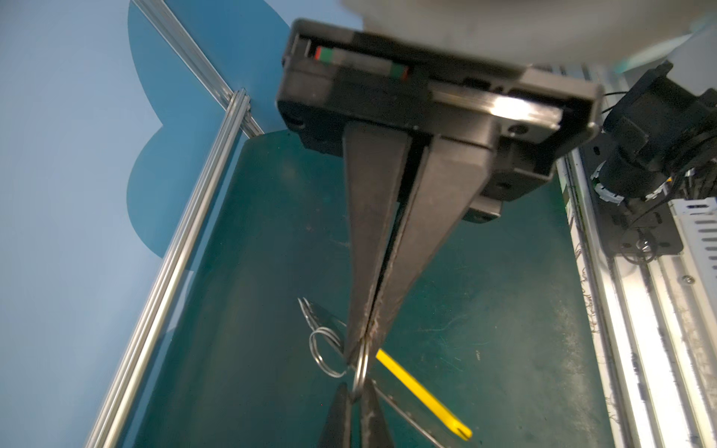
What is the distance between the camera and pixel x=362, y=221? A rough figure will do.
Roughly 9 centimeters from the viewpoint.
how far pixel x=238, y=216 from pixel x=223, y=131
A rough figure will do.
Best guess: 20 centimeters.
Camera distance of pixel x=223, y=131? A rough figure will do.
I'd estimate 61 centimeters.
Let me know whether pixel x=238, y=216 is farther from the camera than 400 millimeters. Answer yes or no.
Yes.
